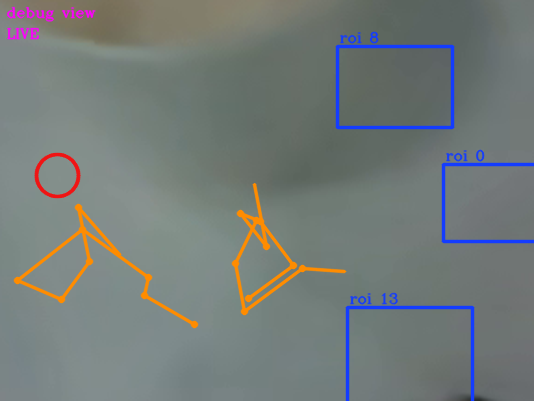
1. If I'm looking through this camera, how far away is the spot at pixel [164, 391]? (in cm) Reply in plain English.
The depth is 22.6 centimeters.
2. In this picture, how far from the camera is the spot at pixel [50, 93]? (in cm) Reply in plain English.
24.9 centimeters, roughly.
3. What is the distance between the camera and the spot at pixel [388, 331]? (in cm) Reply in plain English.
About 22.9 centimeters.
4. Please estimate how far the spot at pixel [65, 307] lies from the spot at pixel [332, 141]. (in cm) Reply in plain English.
The distance is about 6.7 centimeters.
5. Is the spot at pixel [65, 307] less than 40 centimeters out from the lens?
yes
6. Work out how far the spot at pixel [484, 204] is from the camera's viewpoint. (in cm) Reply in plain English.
23.7 centimeters.
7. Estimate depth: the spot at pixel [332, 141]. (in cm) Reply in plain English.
Roughly 24.3 centimeters from the viewpoint.
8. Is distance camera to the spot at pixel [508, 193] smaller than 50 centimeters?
yes
